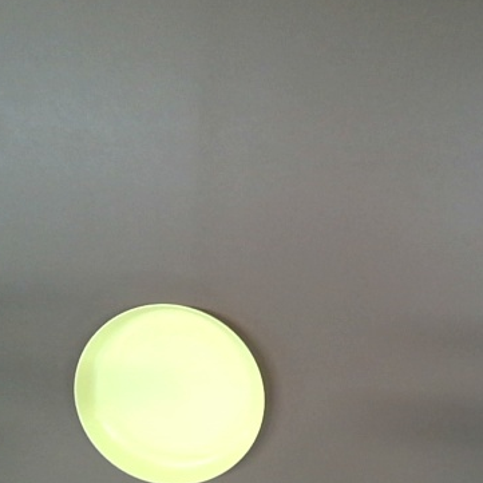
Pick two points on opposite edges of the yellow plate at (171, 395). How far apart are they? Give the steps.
Physical size ≈ 18.6 cm
Edges: (74, 394), (265, 394)
Size in pixels = 265 − 74 = 191 px
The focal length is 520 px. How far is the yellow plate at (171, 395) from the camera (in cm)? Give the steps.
Depth = focal length × physical size ÷ size in pixels = 520 × 18.6 ÷ 191 = 50.6 cm
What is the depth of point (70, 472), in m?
0.535
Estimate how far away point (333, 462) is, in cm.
52.5
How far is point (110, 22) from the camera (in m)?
0.449
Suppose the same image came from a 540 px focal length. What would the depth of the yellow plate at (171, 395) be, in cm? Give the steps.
Depth = focal length × physical size ÷ size in pixels = 540 × 18.6 ÷ 191 = 52.6 cm
